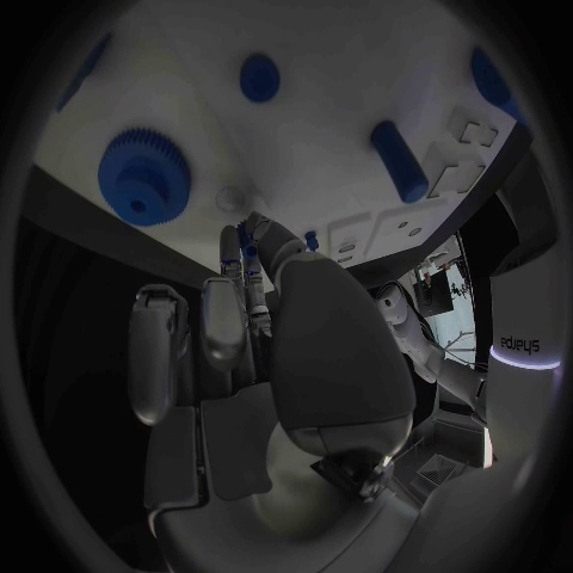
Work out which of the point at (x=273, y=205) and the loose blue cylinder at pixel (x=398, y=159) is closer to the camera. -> Checking the point at (x=273, y=205) against the loose blue cylinder at pixel (x=398, y=159), the one with less depth is the loose blue cylinder at pixel (x=398, y=159).
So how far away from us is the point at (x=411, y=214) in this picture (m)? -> The point at (x=411, y=214) lies at roughly 0.156 m from the camera.
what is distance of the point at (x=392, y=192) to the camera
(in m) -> The z-distance from the camera to the point at (x=392, y=192) is 0.133 m.
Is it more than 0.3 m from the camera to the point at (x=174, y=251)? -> Nope
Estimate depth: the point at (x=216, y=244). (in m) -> The camera is separated from the point at (x=216, y=244) by 0.162 m.
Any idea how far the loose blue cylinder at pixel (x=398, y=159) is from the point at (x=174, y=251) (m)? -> The actual distance between the loose blue cylinder at pixel (x=398, y=159) and the point at (x=174, y=251) is close to 0.202 m.
